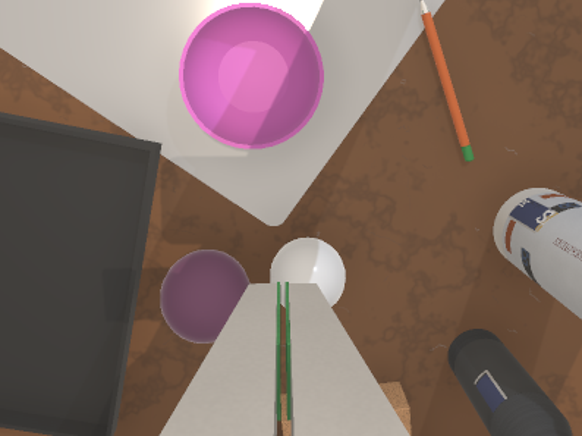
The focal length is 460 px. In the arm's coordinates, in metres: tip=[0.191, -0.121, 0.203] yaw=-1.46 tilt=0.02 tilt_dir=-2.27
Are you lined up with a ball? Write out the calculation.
Ball: at (310, 267)
Spot straight below the gripper: (276, 144)
Offset right in the picture ≈ 0.022 m
Offset up in the picture ≈ -0.085 m
Picture right, in the arm's axes = (cos(yaw), sin(yaw)) = (cos(-1.46), sin(-1.46)) = (0.111, -0.994)
Picture up, in the arm's axes = (-sin(yaw), cos(yaw)) = (0.994, 0.111)
Move = offset right × picture right + offset up × picture up = 0.022 × (0.111, -0.994) + (-0.085) × (0.994, 0.111) = (-0.082, -0.031) m
Target = tip + move = (0.191, -0.121) + (-0.082, -0.031) = (0.109, -0.152) m
Distance to move = √((-0.082)² + (-0.031)²) = 0.088 m
Lined up (within 0.02 m)? 0.088 ≥ 0.02, so no
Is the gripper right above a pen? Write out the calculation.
Pen: at (446, 81)
Spot straight below the gripper: (276, 144)
Offset right in the picture ≈ 0.127 m
Offset up in the picture ≈ 0.041 m
Picture right, in the arm's axes = (cos(yaw), sin(yaw)) = (cos(-1.46), sin(-1.46)) = (0.111, -0.994)
Picture up, in the arm's axes = (-sin(yaw), cos(yaw)) = (0.994, 0.111)
Move = offset right × picture right + offset up × picture up = 0.127 × (0.111, -0.994) + 0.041 × (0.994, 0.111) = (0.055, -0.122) m
Target = tip + move = (0.191, -0.121) + (0.055, -0.122) = (0.246, -0.243) m
Distance to move = √(0.055² + (-0.122)²) = 0.134 m
Lined up (within 0.02 m)? 0.134 ≥ 0.02, so no
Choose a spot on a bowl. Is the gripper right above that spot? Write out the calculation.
Bowl: at (251, 75)
Spot straight below the gripper: (276, 144)
Offset right in the picture ≈ -0.019 m
Offset up in the picture ≈ 0.047 m
Picture right, in the arm's axes = (cos(yaw), sin(yaw)) = (cos(-1.46), sin(-1.46)) = (0.111, -0.994)
Picture up, in the arm's axes = (-sin(yaw), cos(yaw)) = (0.994, 0.111)
Move = offset right × picture right + offset up × picture up = -0.019 × (0.111, -0.994) + 0.047 × (0.994, 0.111) = (0.045, 0.024) m
Target = tip + move = (0.191, -0.121) + (0.045, 0.024) = (0.236, -0.097) m
Distance to move = √(0.045² + 0.024²) = 0.051 m
Lined up (within 0.02 m)? 0.051 ≥ 0.02, so no
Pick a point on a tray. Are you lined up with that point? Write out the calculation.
Tray: at (22, 267)
Spot straight below the gripper: (276, 144)
Offset right in the picture ≈ -0.205 m
Offset up in the picture ≈ -0.102 m
Picture right, in the arm's axes = (cos(yaw), sin(yaw)) = (cos(-1.46), sin(-1.46)) = (0.111, -0.994)
Picture up, in the arm's axes = (-sin(yaw), cos(yaw)) = (0.994, 0.111)
Move = offset right × picture right + offset up × picture up = -0.205 × (0.111, -0.994) + (-0.102) × (0.994, 0.111) = (-0.124, 0.192) m
Target = tip + move = (0.191, -0.121) + (-0.124, 0.192) = (0.067, 0.071) m
Distance to move = √((-0.124)² + 0.192²) = 0.229 m
Lined up (within 0.02 m)? 0.229 ≥ 0.02, so no
